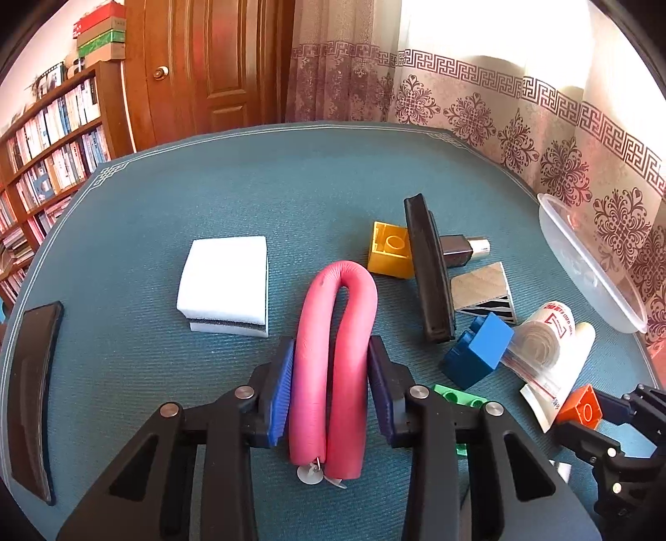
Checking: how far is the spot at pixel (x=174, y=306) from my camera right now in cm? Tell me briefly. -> About 16.1 cm.
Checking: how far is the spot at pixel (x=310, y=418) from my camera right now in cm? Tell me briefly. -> About 9.0 cm.
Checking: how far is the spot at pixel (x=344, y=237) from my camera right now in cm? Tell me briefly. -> About 21.1 cm.
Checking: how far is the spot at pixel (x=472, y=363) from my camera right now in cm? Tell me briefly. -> About 10.7 cm.
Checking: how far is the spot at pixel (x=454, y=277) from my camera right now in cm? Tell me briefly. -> About 17.5 cm.
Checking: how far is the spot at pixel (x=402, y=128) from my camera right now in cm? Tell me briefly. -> About 45.8 cm.
